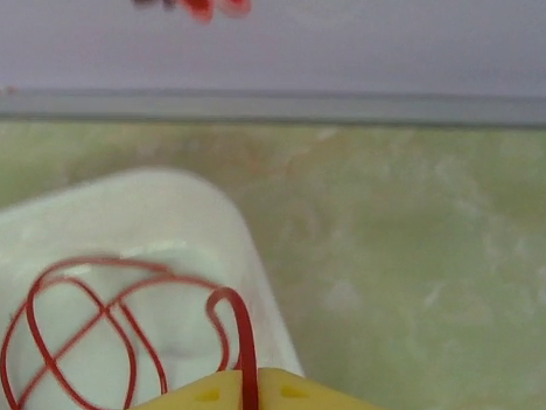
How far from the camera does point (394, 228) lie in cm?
27.7

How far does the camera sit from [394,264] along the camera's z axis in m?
0.267

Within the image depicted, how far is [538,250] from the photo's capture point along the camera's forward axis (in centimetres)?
27.2

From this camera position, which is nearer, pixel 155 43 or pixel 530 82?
pixel 155 43

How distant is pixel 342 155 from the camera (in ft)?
0.983

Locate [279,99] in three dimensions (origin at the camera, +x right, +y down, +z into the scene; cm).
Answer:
(0.4, -7.5, 32.9)

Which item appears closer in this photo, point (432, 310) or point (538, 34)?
point (432, 310)

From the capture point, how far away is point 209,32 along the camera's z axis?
0.294 metres

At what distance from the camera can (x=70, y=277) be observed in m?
0.246

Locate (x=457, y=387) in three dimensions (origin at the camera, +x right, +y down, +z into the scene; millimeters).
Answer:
(95, 94, 238)

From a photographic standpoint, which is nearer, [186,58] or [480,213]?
[480,213]

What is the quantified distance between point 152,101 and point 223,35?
2.90 inches

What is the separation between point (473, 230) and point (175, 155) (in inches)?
7.51

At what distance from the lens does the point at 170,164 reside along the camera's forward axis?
29.6 centimetres

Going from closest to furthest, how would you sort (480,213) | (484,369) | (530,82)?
(484,369), (480,213), (530,82)

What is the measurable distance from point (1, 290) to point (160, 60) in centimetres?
18.2

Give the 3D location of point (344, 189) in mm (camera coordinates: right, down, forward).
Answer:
(44, -9, 289)

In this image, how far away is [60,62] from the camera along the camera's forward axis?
1.045 feet

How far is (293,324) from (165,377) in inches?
2.92

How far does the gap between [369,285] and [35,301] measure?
18.8 centimetres

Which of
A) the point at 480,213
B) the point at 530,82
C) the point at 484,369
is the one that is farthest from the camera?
the point at 530,82

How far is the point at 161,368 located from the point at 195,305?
0.122ft

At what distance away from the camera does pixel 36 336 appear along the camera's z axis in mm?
237
